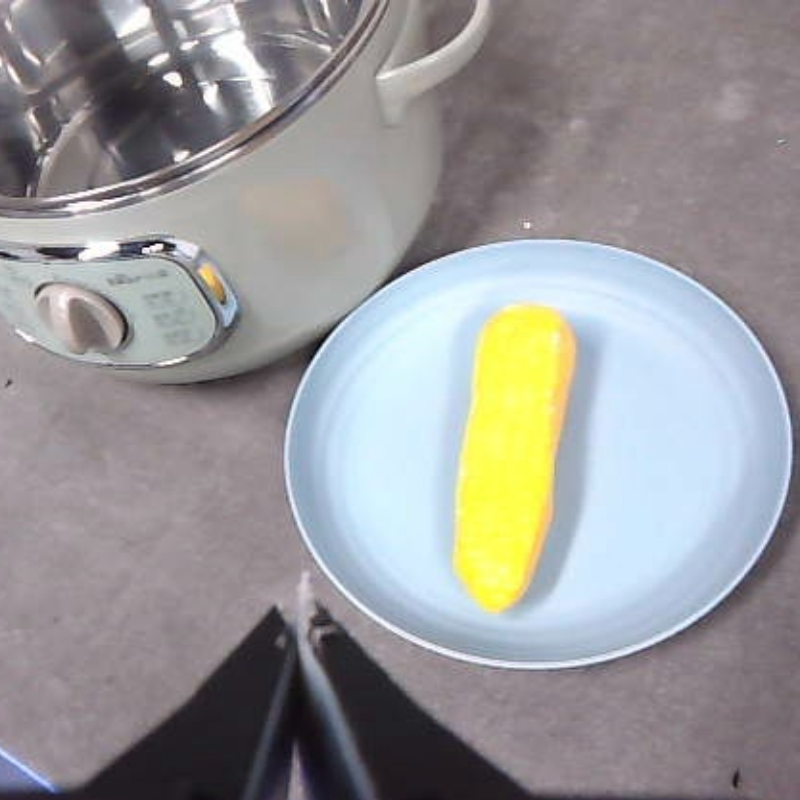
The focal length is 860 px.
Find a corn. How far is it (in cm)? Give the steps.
Pixel: (513, 451)
Opposite edges: (485, 610), (533, 303)
Size in pixels = sqrt((533 - 485)**2 + (610 - 303)**2) = 311 px
Actual size ~ 13.1 cm
Distance = focal length * actual size / size in pixels = 860 * 13.1 / 311 = 36.2 cm
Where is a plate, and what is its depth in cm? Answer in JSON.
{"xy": [670, 384], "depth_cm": 37.0}
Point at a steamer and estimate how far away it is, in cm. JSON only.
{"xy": [187, 173], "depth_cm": 32.1}
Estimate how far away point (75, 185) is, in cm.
45.8
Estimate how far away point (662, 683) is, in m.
0.32
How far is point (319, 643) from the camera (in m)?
0.11
